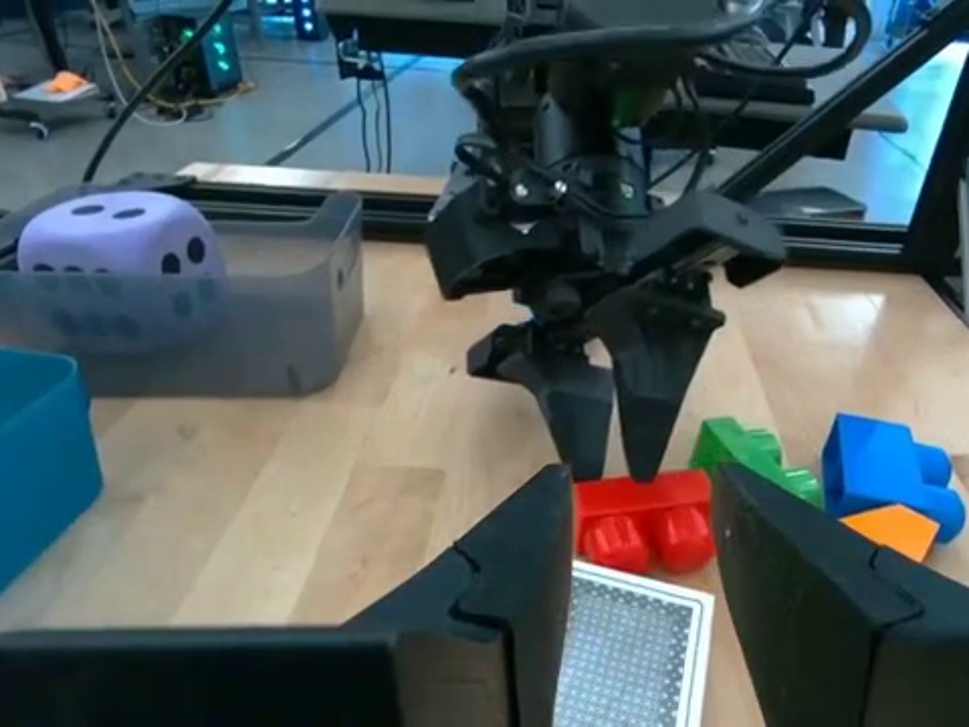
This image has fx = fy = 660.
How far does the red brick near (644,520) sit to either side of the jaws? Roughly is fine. 2 cm right
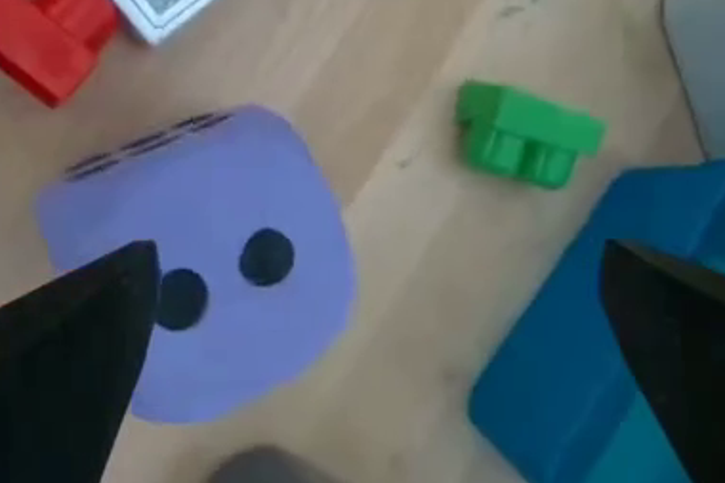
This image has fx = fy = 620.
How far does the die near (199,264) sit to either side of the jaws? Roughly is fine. 4 cm left
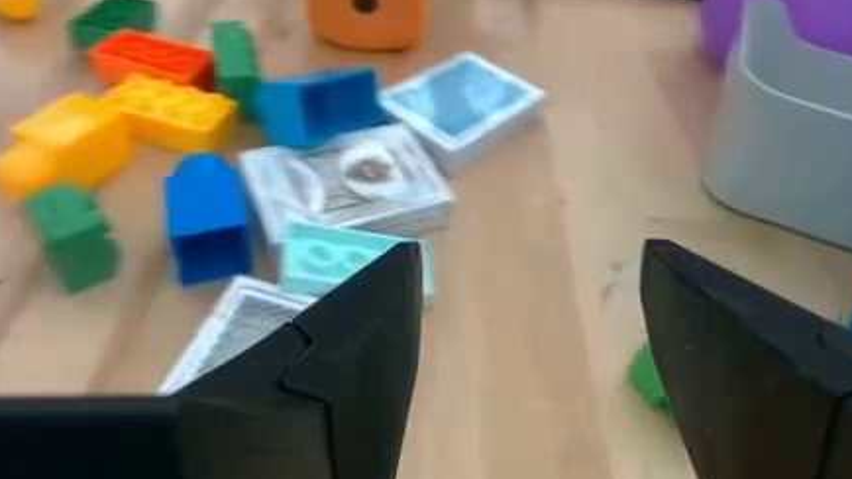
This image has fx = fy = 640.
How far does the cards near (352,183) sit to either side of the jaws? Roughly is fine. 7 cm left
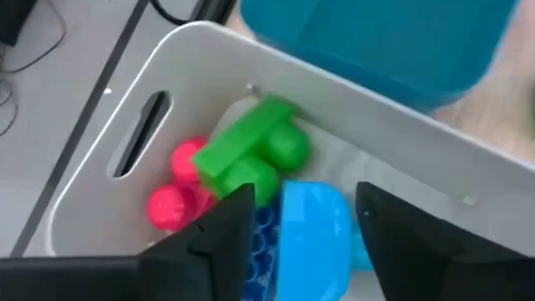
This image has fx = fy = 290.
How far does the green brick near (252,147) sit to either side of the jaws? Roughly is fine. 2 cm left
